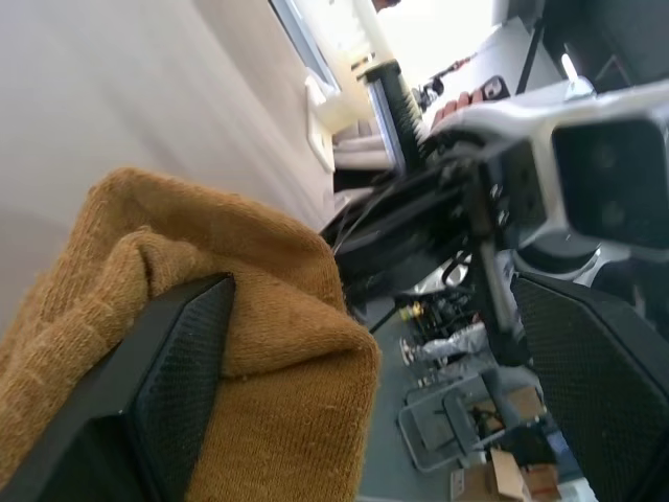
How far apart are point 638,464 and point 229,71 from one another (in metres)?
0.280

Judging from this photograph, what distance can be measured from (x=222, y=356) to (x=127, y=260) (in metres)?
0.030

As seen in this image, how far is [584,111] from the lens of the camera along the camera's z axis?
0.430 feet

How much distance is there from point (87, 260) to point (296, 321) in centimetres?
4.5

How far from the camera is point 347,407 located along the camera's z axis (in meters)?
0.091

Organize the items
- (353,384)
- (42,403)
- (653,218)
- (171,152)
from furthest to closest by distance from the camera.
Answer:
(171,152)
(653,218)
(353,384)
(42,403)

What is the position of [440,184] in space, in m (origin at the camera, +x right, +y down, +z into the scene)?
(0.038, -0.025, 0.152)

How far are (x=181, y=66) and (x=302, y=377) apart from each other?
0.178m

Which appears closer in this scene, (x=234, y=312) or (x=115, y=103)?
(x=234, y=312)

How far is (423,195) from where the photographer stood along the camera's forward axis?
15.3 cm

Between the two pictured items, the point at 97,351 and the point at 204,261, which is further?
the point at 204,261

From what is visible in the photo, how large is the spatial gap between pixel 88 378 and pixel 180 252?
3.8cm

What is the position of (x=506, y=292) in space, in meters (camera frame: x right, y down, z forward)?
(0.064, 0.015, 0.156)

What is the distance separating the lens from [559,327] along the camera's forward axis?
0.266ft

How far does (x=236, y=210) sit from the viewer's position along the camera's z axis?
0.100m

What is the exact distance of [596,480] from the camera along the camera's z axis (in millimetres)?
69

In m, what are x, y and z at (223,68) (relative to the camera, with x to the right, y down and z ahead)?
(-0.073, -0.116, 0.257)

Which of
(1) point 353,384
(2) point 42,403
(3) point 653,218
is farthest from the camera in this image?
(3) point 653,218

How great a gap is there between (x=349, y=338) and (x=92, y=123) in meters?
0.103

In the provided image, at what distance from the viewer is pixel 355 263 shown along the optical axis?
0.142m

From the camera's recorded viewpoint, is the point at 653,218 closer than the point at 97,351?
No

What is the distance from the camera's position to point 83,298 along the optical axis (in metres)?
0.074

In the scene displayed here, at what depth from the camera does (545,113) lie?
14.6 centimetres
